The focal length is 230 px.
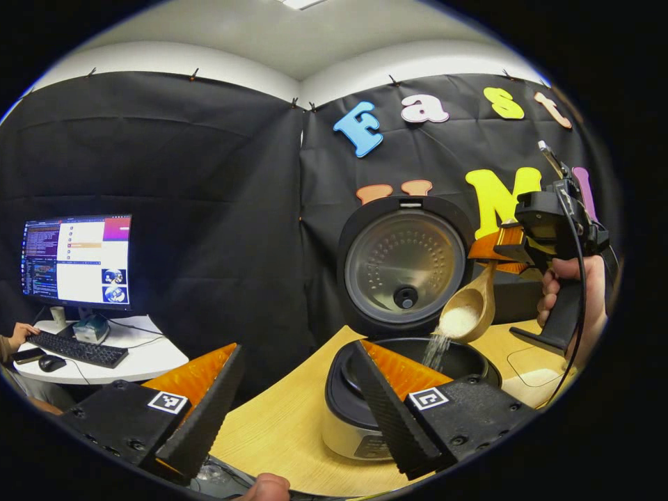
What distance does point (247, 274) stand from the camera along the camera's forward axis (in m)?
0.83

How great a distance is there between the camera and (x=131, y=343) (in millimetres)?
344

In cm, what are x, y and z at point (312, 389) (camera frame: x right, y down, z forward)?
(-3.3, 33.0, 37.7)

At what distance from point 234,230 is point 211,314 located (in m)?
0.39

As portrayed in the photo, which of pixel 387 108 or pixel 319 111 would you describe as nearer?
pixel 387 108

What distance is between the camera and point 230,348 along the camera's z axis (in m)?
0.12

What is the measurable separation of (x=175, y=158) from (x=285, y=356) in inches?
42.41

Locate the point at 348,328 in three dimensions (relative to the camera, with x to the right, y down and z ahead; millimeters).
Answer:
(61, 329, 776)

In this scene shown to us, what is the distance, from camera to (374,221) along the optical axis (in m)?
0.30

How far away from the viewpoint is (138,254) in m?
0.52

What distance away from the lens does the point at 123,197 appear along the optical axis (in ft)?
1.46

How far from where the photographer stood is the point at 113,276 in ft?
1.02

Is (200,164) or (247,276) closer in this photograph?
(200,164)

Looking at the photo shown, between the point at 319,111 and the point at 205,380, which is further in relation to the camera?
the point at 319,111

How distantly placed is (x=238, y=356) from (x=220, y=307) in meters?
0.75

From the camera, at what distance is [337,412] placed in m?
0.17

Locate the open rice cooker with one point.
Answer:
[350,419]

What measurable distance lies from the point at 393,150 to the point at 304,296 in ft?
2.81

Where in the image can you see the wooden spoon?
(467, 314)
